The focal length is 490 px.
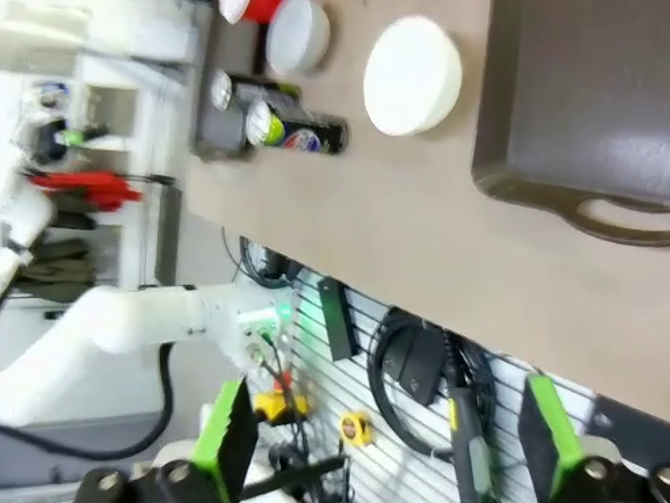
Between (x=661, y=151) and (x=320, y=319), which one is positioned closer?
(x=661, y=151)

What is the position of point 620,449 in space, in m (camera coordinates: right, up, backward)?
(0.296, -0.210, -0.426)

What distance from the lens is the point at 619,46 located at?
307 millimetres

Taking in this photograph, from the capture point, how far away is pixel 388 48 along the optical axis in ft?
1.507

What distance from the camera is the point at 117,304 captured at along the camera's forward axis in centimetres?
82.3

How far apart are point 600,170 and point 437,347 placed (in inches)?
14.99

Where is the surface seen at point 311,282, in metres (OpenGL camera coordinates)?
(-0.045, -0.059, -0.925)

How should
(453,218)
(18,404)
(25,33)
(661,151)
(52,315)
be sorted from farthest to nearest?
(52,315)
(25,33)
(18,404)
(453,218)
(661,151)

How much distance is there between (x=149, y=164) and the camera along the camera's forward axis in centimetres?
400.4

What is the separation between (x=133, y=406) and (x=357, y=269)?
4.525 m

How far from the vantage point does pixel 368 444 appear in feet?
2.574

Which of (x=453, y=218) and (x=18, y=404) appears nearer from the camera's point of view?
(x=453, y=218)

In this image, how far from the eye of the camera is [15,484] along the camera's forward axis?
3.528m

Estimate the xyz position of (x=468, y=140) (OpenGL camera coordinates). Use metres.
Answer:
(0.124, 0.105, -0.442)

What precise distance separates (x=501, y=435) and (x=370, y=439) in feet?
0.875

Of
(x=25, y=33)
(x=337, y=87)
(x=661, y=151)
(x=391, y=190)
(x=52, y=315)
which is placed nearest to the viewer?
(x=661, y=151)

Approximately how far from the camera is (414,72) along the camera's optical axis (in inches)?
17.03

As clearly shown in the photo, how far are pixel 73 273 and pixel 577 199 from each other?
13.850 ft

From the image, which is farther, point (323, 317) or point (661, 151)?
point (323, 317)

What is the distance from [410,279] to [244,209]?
42.6 centimetres

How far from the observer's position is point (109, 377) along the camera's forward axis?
4180 millimetres

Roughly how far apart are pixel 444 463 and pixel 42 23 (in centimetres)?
407.4

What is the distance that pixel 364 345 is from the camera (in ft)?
2.633
